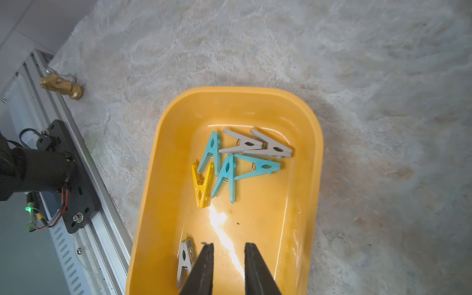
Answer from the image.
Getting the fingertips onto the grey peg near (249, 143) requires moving 0.9 in to the right, 0.3 in up and 5.1 in forward.
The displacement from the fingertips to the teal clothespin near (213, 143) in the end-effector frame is 0.9 in to the left, 0.2 in up and 5.4 in forward.
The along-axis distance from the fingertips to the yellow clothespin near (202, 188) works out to 4.3 in.
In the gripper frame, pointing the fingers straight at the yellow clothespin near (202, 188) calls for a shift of 1.4 in to the left and 1.7 in down.
